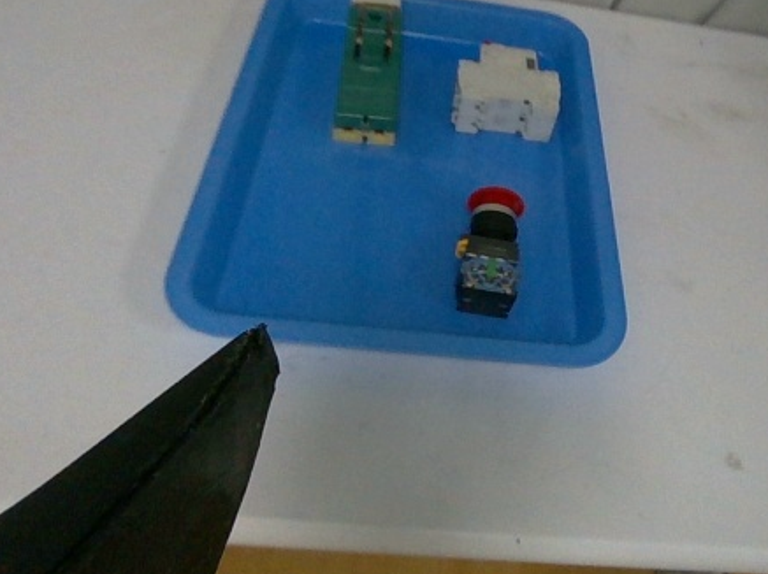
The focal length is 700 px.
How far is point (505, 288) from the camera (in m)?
0.41
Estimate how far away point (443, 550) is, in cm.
34.5
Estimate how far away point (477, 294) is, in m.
0.41
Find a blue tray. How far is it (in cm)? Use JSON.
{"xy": [276, 267], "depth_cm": 42.2}
